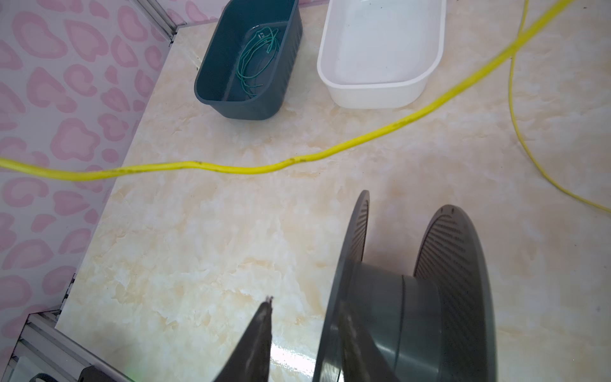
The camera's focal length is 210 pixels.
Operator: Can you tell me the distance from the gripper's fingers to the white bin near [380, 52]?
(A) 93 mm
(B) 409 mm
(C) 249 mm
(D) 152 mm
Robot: B
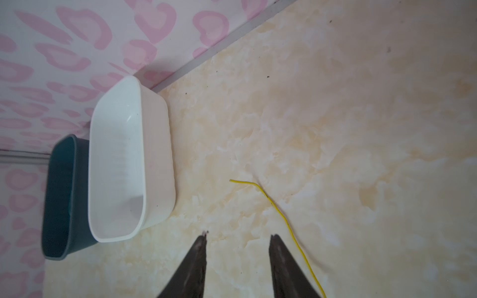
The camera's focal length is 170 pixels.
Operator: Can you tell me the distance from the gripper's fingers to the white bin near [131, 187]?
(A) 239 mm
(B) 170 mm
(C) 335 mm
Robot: C
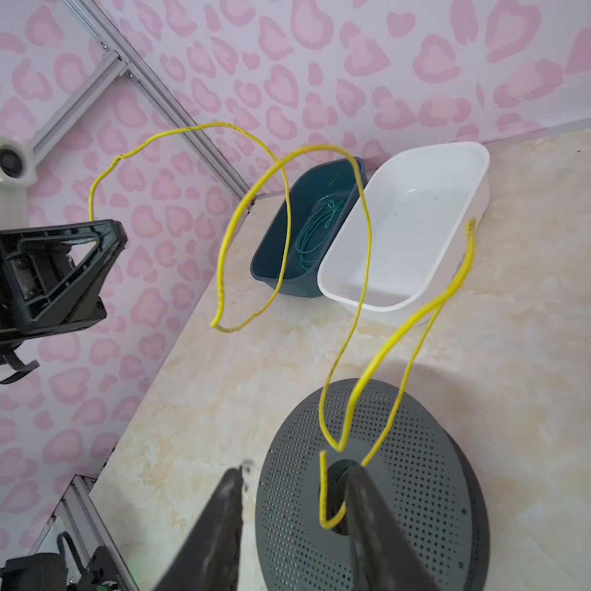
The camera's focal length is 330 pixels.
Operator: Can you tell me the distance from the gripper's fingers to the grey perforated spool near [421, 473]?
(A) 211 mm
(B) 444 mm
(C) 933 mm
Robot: A
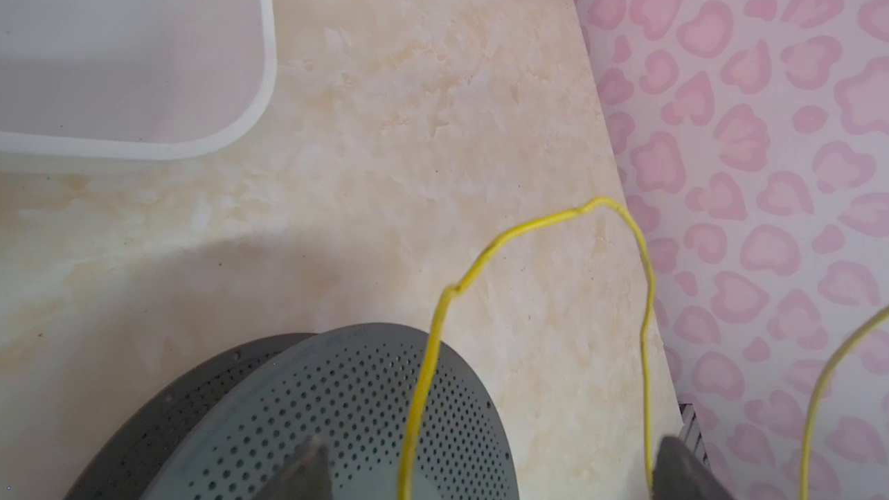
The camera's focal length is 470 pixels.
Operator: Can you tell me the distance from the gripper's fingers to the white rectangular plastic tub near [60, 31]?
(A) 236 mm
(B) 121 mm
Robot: A
